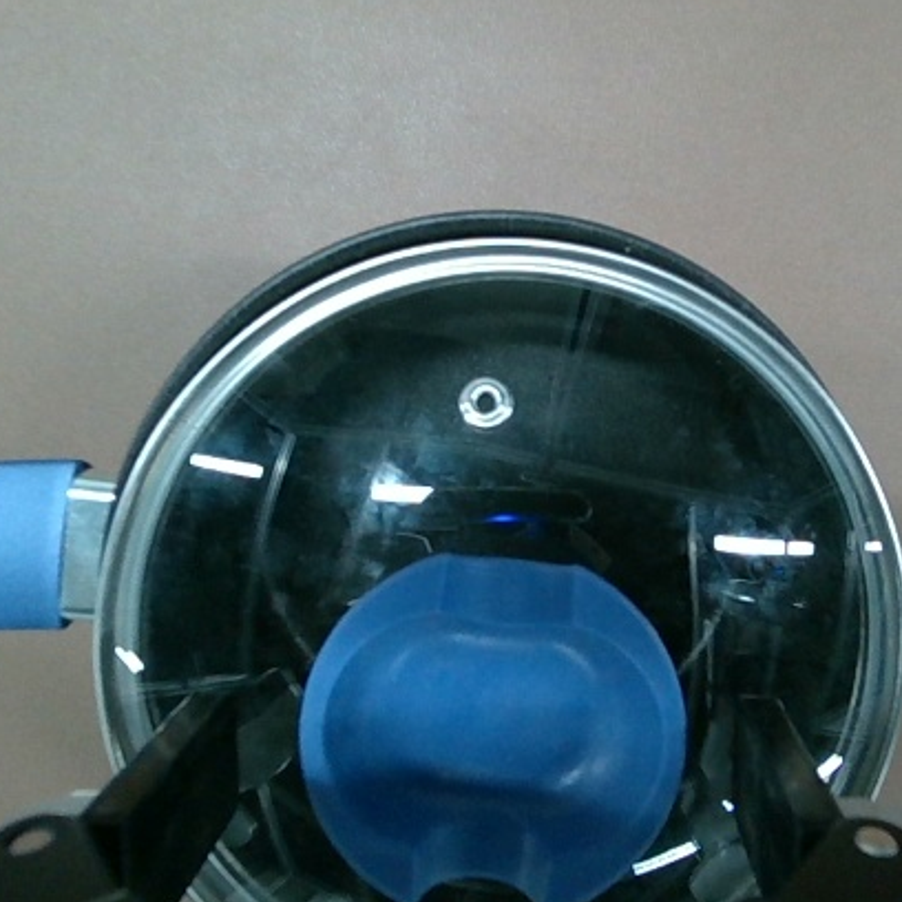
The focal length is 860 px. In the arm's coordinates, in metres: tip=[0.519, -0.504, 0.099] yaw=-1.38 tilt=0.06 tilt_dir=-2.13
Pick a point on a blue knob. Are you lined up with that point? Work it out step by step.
Blue knob: pixel (491, 715)
Going straight down, the gripper lands at: (488, 713)
Offset right in the image ~ 0.002 m
Offset up in the image ~ 0.018 m
Image right, in the arm's axes = (cos(yaw), sin(yaw)) = (cos(-1.38), sin(-1.38)) = (0.190, -0.982)
Image up, in the arm's axes = (-sin(yaw), cos(yaw)) = (0.982, 0.190)
Move = offset right * image right + offset up * image up = 0.002 * (0.190, -0.982) + 0.018 * (0.982, 0.190) = (0.018, 0.001) m
Goal = tip + move = (0.519, -0.504) + (0.018, 0.001) = (0.537, -0.503) m
Distance to move = sqrt(0.018**2 + 0.001**2) = 0.018 m
Lined up (within 0.02 m)? 0.018 < 0.02, so yes
